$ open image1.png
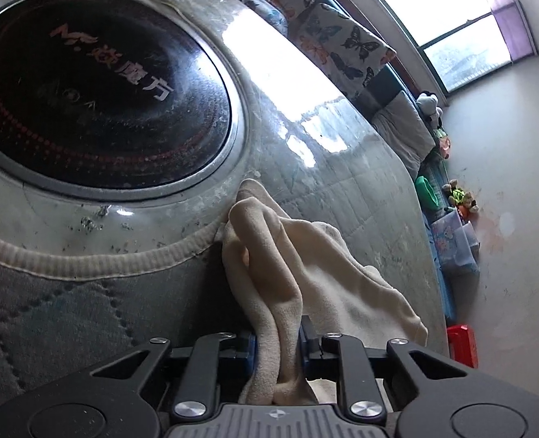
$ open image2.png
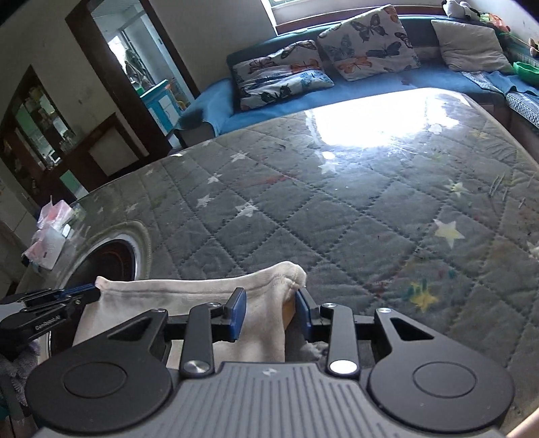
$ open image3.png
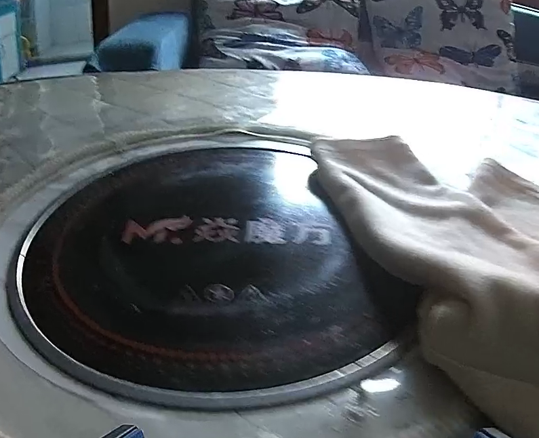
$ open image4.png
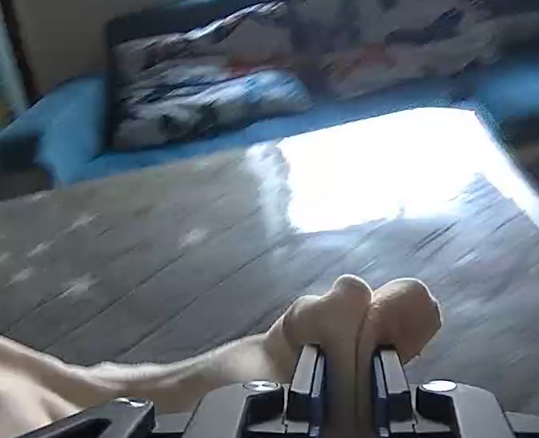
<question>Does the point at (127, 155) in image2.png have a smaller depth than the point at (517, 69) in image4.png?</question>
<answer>no</answer>
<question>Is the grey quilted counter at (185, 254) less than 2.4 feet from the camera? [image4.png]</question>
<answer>yes</answer>
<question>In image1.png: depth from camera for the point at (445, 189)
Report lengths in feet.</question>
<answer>7.1 feet</answer>
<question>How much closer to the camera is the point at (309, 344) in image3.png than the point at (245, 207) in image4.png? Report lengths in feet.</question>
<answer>1.0 feet</answer>
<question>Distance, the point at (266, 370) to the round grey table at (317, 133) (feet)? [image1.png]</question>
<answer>1.0 feet</answer>
